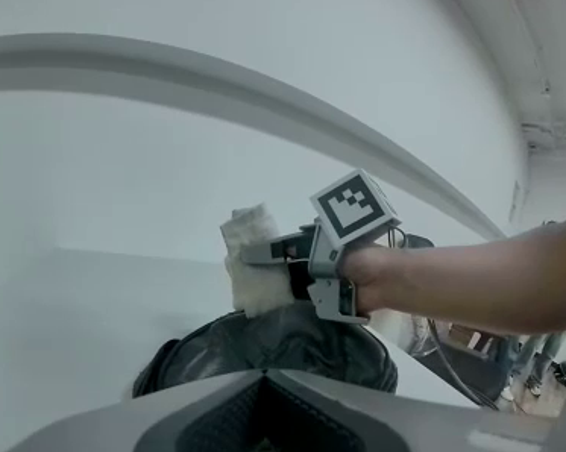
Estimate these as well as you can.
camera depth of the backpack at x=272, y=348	297 mm.
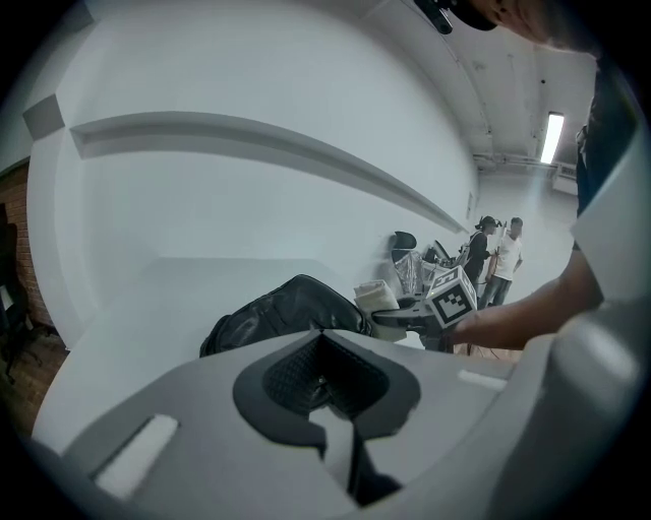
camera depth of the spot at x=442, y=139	1333 mm.
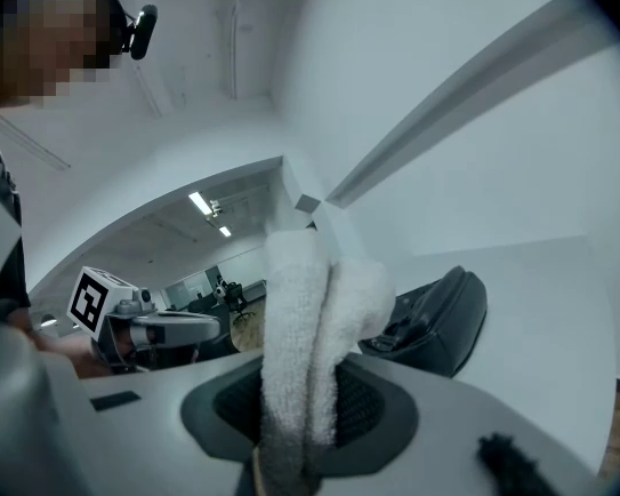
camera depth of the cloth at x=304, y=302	75 mm.
